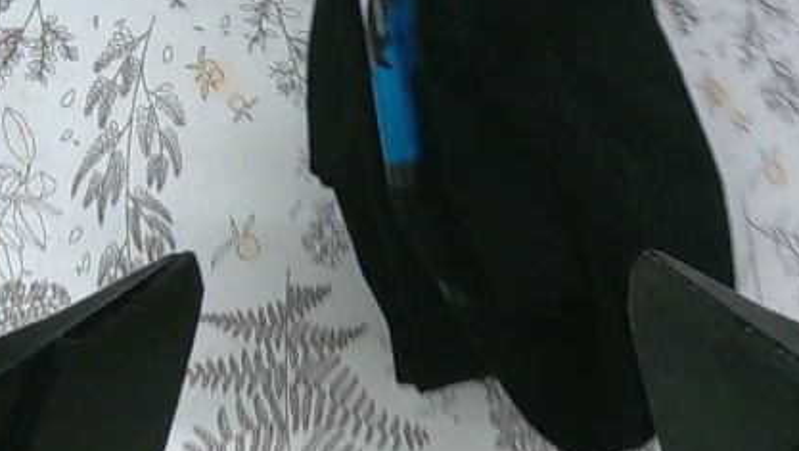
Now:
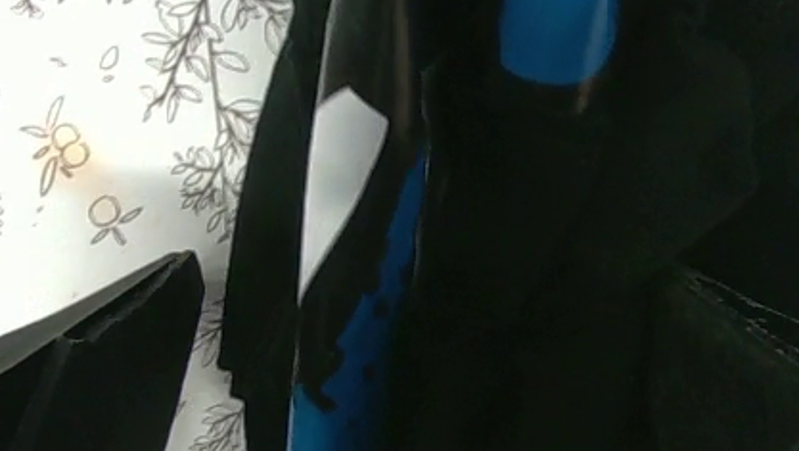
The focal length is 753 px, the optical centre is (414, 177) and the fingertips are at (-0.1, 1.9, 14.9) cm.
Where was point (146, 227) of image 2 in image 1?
[261, 108]
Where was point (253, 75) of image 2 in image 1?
[302, 18]
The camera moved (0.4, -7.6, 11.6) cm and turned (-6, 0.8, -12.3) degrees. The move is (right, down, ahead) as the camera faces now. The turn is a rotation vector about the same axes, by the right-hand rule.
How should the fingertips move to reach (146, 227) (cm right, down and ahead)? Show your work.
Same point in image 1: (261, 108)
Lens distortion: small
With the camera's turn undone = (261, 108) rotated by (6, -0.8, 12.3) degrees = (274, -5)
Shift in y = -5 − 227 = -232 px
Pixels from centre = -5 − 177 = -182 px
Depth = (focal length × move down − pixels from centre × move ahead) ÷ shift = (753 × (-7.6) − (-182) × 11.6) ÷ (-232) = (-5722.8 − (-2111.2)) ÷ (-232) = -3611.6 ÷ (-232) = 15.6 cm
Right of the camera = (x − centre x) × depth ÷ focal length = (146 − 414) × 15.6 ÷ 753 = -5.6 cm
Down from the camera = (y − centre y) × depth ÷ focal length = (227 − 177) × 15.6 ÷ 753 = 1.0 cm
Offset = (right, down, depth) − fingertips = (-5.6, 1.0, 15.6) − (-0.1, 1.9, 14.9) = (-5.5, -0.9, 0.7) cm
Between the fingers? no
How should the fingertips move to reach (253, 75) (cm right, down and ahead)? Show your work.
Same point in image 1: (302, 18)
Lens distortion: small
With the camera's turn undone = (302, 18) rotated by (6, -0.8, 12.3) degrees = (334, -89)
Shift in y = -89 − 75 = -164 px
Pixels from centre = -89 − 177 = -266 px
Depth = (focal length × move down − pixels from centre × move ahead) ÷ shift = (753 × (-7.6) − (-266) × 11.6) ÷ (-164) = (-5722.8 − (-3085.6)) ÷ (-164) = -2637.2 ÷ (-164) = 16.1 cm
Right of the camera = (x − centre x) × depth ÷ focal length = (253 − 414) × 16.1 ÷ 753 = -3.4 cm
Down from the camera = (y − centre y) × depth ÷ focal length = (75 − 177) × 16.1 ÷ 753 = -2.2 cm
Offset = (right, down, depth) − fingertips = (-3.4, -2.2, 16.1) − (-0.1, 1.9, 14.9) = (-3.3, -4.1, 1.2) cm
Between the fingers? no
